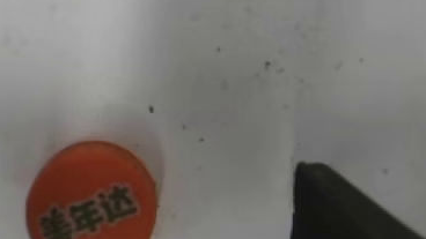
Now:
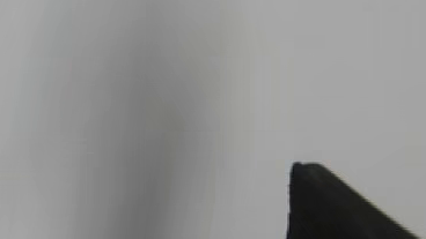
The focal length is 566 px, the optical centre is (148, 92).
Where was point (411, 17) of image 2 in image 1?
out of view
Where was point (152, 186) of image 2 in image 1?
out of view
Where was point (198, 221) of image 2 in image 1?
out of view
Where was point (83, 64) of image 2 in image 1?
out of view
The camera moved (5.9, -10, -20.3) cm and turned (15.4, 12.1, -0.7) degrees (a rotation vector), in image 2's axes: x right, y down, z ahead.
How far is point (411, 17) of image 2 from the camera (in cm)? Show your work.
In image 1: out of view, so can't triangulate
Depth by eye ≈ 42.2 cm
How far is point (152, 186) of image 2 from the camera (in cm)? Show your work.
In image 1: out of view, so can't triangulate
Depth by eye ≈ 36.6 cm
